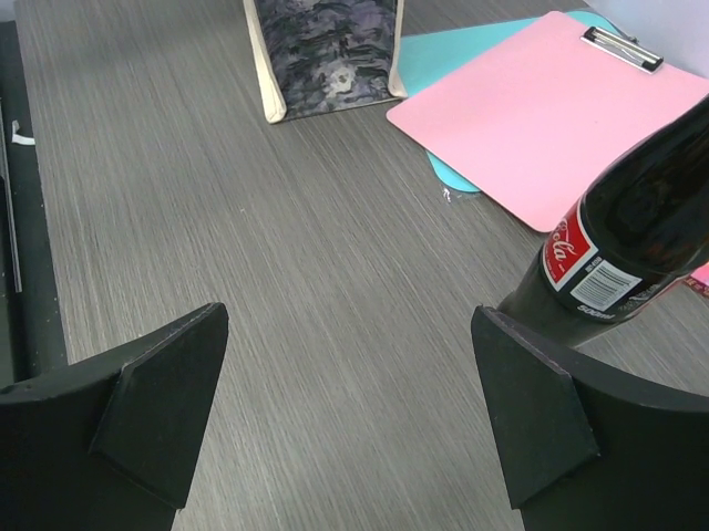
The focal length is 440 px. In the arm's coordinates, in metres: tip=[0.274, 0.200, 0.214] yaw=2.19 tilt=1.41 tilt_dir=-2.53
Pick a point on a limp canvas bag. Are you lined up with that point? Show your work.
Limp canvas bag: at (326, 54)
Going straight down, the gripper lands at: (346, 427)
Offset right in the image ≈ -0.026 m
Offset up in the image ≈ 0.356 m
Image right, in the arm's axes = (cos(yaw), sin(yaw)) = (cos(2.19), sin(2.19)) = (-0.580, 0.814)
Image up, in the arm's axes = (-sin(yaw), cos(yaw)) = (-0.814, -0.580)
Move = offset right × image right + offset up × image up = -0.026 × (-0.580, 0.814) + 0.356 × (-0.814, -0.580) = (-0.275, -0.228) m
Target = tip + move = (0.274, 0.200) + (-0.275, -0.228) = (-0.001, -0.028) m
Length of the move = √((-0.275)² + (-0.228)²) = 0.357 m
Lined up (within 0.02 m)? 0.357 ≥ 0.02, so no
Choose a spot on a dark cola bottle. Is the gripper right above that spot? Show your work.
Dark cola bottle: at (634, 237)
Going straight down, the gripper lands at: (346, 427)
Offset right in the image ≈ 0.123 m
Offset up in the image ≈ 0.043 m
Image right, in the arm's axes = (cos(yaw), sin(yaw)) = (cos(2.19), sin(2.19)) = (-0.580, 0.814)
Image up, in the arm's axes = (-sin(yaw), cos(yaw)) = (-0.814, -0.580)
Move = offset right × image right + offset up × image up = 0.123 × (-0.580, 0.814) + 0.043 × (-0.814, -0.580) = (-0.106, 0.075) m
Target = tip + move = (0.274, 0.200) + (-0.106, 0.075) = (0.168, 0.275) m
Length of the move = √((-0.106)² + 0.075²) = 0.130 m
Lined up (within 0.02 m)? 0.130 ≥ 0.02, so no
